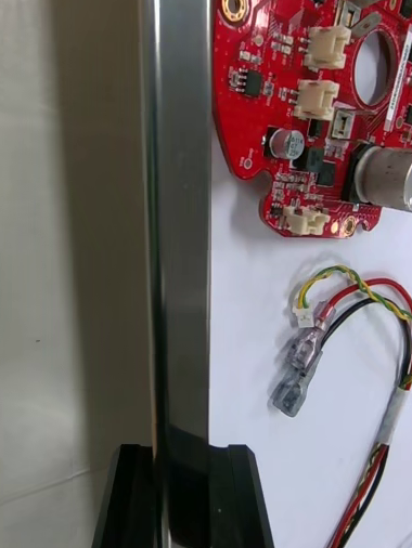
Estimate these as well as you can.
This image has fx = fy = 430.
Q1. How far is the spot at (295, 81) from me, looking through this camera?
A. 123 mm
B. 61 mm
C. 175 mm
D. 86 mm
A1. A. 123 mm

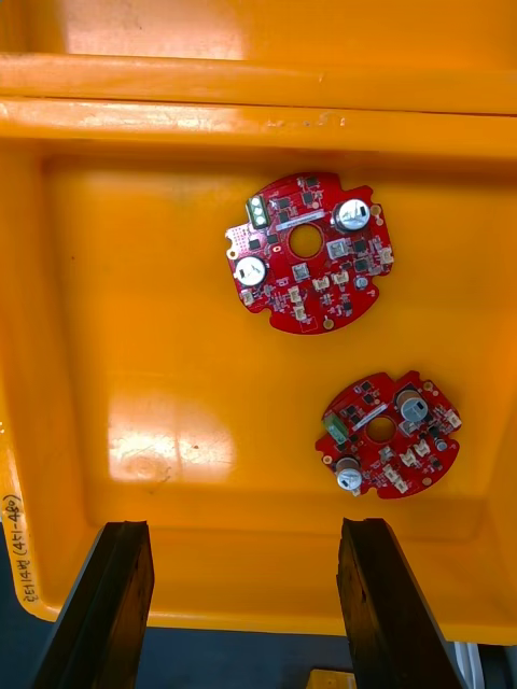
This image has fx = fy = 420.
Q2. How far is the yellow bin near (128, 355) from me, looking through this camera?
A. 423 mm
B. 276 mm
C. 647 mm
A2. B. 276 mm

